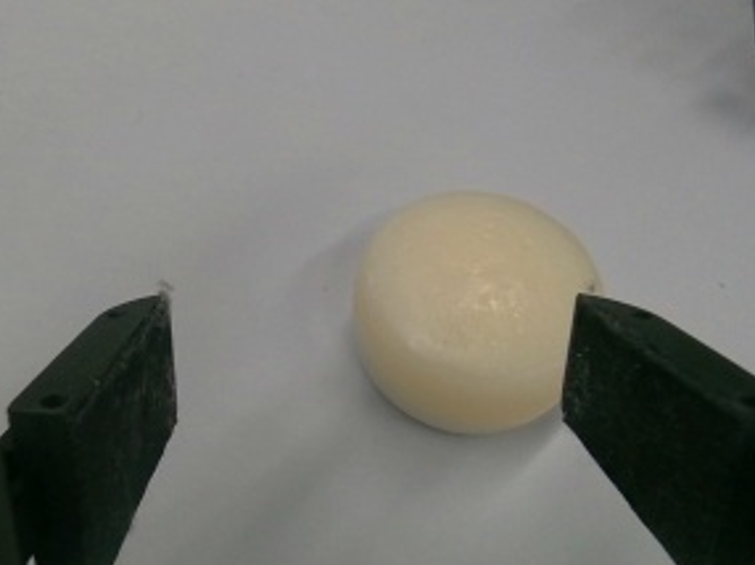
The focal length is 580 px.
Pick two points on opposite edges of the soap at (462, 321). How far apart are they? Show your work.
Actual span ≈ 7.0 cm
Edge pixels: (427, 424), (507, 195)
Apparent span = √((507 − 427)² + (424 − 195)²) = 243 px
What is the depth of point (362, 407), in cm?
16.7
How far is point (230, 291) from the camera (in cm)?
18.9
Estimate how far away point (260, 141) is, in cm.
22.9
